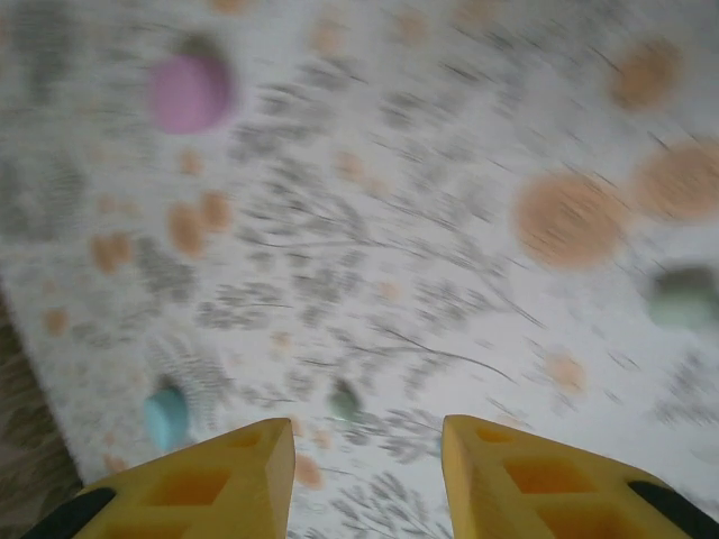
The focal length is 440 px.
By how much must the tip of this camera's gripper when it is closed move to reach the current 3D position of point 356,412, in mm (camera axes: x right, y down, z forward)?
(-5, 54, 181)

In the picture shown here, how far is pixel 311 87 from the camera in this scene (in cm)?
22.4

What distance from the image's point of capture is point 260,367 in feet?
1.05

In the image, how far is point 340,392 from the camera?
274 millimetres

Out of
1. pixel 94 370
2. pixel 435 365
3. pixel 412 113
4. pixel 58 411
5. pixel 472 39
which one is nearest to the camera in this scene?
pixel 472 39

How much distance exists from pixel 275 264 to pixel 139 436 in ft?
1.14

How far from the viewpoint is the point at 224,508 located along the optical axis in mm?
58

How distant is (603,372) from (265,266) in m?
0.20

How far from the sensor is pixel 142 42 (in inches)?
11.51

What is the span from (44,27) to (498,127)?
0.39 meters

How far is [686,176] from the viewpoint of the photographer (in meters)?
0.15

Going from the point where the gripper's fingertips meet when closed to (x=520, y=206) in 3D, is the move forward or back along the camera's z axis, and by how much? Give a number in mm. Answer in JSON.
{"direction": "forward", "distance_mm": 88}

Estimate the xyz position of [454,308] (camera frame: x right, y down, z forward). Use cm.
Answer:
(4.4, 1.9, 21.3)

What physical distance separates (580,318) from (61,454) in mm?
846

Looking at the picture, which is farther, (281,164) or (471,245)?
(281,164)

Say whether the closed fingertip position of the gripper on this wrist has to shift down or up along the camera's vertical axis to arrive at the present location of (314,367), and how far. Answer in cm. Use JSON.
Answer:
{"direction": "down", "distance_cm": 2.9}

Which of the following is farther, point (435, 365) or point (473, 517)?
point (435, 365)

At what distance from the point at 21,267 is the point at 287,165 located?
50.7 centimetres

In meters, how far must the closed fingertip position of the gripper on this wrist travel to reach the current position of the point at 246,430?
0.03

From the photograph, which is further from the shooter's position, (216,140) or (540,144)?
(216,140)

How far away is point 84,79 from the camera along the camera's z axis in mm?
346

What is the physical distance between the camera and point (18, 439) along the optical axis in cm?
67.9

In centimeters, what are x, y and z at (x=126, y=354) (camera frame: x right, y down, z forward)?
(-24.3, 8.7, 44.7)

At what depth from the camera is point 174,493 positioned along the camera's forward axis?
0.07m

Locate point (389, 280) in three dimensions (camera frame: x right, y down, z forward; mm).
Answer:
(14, 6, 231)

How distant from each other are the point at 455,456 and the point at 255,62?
0.759 ft

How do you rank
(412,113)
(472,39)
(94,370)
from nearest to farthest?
(472,39), (412,113), (94,370)
